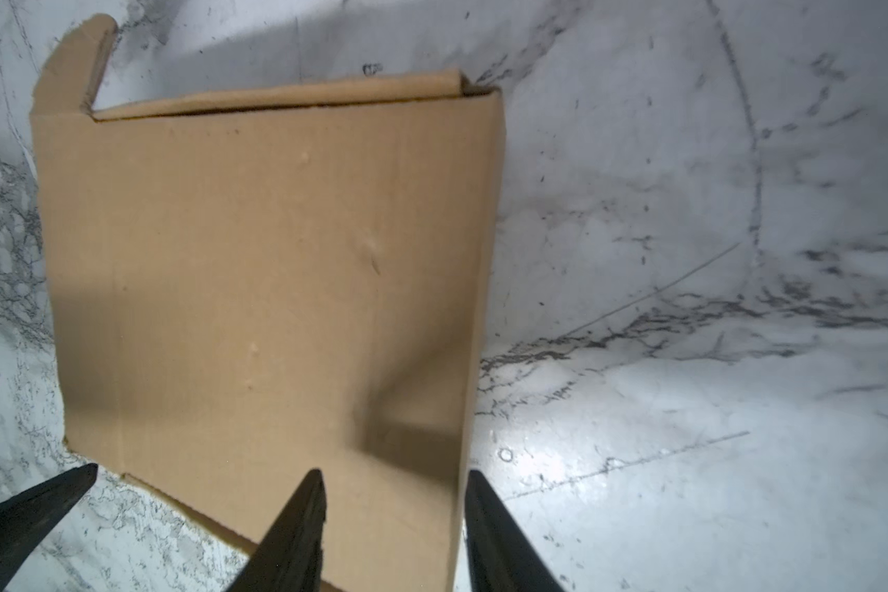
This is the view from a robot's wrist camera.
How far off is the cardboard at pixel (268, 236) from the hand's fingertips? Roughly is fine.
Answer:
3 in
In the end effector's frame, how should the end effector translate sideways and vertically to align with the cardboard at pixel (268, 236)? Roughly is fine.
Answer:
left 2 in / up 2 in
